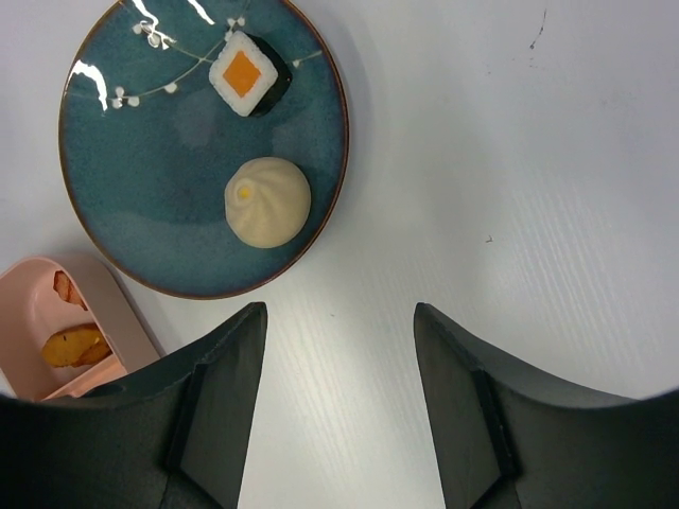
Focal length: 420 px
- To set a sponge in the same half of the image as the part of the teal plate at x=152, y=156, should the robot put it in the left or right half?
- Left
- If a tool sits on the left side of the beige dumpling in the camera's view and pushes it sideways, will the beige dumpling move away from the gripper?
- No
